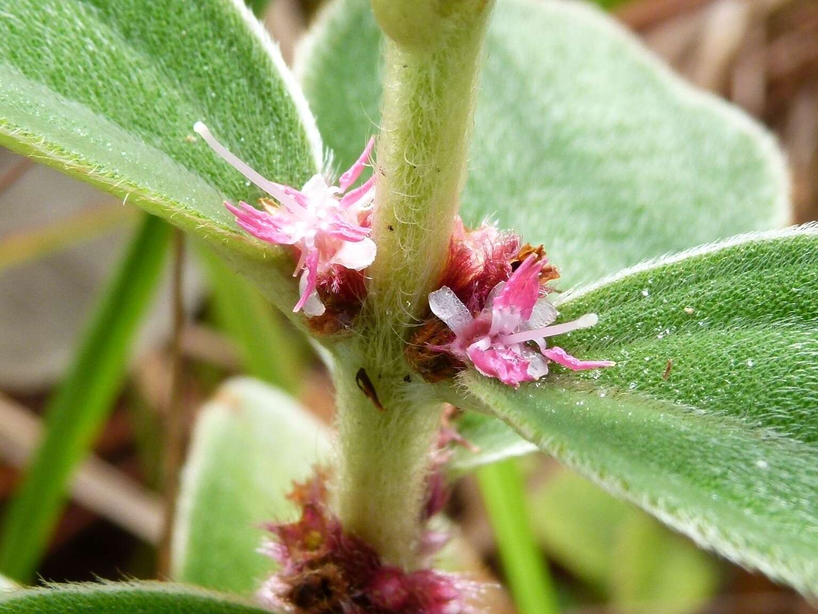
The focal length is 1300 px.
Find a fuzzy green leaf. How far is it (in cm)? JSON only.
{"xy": [239, 483], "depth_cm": 7.8}
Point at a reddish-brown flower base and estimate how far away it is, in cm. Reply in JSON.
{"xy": [471, 290], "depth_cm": 5.0}
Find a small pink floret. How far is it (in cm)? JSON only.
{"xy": [309, 220], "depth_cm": 4.8}
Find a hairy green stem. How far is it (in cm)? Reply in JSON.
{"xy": [383, 457], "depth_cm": 5.4}
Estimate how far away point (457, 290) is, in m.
0.050
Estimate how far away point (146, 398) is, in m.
0.115
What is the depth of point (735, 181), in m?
0.076
